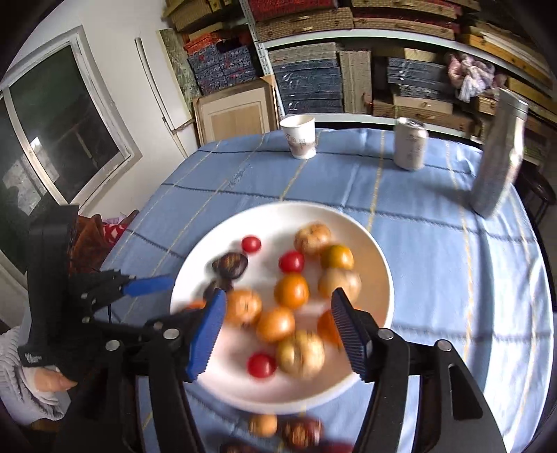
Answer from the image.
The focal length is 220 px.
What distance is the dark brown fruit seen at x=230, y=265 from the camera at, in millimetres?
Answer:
Roughly 261 mm from the viewpoint.
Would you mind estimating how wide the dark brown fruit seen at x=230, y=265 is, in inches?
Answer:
1.6 in, roughly.
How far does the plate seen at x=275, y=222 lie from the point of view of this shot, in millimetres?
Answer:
Around 304 mm.
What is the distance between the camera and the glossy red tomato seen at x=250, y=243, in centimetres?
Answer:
I'd say 27.7 cm.
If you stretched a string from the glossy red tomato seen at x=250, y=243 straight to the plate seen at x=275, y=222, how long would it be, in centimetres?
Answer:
About 5.1 cm, straight-line.
